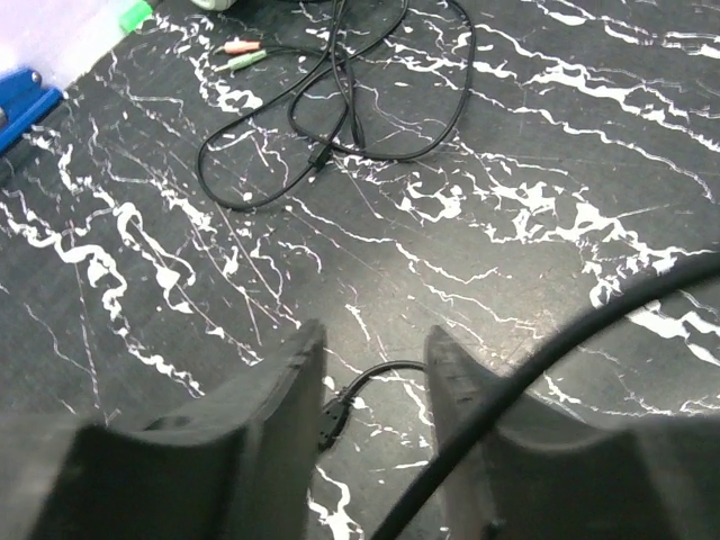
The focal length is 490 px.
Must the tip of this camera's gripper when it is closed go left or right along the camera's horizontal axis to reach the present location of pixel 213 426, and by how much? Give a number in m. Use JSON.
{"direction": "left", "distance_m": 0.026}

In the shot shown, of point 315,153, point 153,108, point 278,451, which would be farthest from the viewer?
point 153,108

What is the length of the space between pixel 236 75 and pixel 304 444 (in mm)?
383

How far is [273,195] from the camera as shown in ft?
1.127

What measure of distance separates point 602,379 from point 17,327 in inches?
15.38

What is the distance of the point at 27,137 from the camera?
1.487 ft

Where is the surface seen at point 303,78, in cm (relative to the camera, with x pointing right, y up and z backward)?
(-4.5, 15.4, -39.2)

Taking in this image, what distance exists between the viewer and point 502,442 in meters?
0.060

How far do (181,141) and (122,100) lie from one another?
9.3 cm

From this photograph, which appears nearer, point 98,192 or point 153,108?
point 98,192

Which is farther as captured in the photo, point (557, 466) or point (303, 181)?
point (303, 181)

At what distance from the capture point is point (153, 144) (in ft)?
1.337

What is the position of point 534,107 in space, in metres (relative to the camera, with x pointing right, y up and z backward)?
(0.121, 0.112, -0.330)

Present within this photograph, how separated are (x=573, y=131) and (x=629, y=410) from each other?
0.591ft

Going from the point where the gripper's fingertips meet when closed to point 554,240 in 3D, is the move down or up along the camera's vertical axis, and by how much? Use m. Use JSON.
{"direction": "up", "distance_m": 0.037}

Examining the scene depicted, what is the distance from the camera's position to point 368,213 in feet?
1.070

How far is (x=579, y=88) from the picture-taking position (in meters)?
0.328

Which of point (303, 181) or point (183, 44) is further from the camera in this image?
point (183, 44)

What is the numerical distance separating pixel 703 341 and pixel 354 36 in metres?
0.337

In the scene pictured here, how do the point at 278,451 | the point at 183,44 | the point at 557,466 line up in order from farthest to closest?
the point at 183,44 > the point at 278,451 > the point at 557,466

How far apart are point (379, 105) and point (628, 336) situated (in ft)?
0.767

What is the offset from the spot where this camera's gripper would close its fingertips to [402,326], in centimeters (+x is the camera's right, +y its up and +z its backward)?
(2.1, -1.4, -13.7)

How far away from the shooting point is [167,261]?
351 millimetres

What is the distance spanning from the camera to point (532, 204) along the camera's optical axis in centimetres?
29.9

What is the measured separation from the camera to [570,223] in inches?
11.32

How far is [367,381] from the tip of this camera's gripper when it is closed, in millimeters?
136

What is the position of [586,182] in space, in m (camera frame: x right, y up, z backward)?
(0.141, 0.054, -0.296)
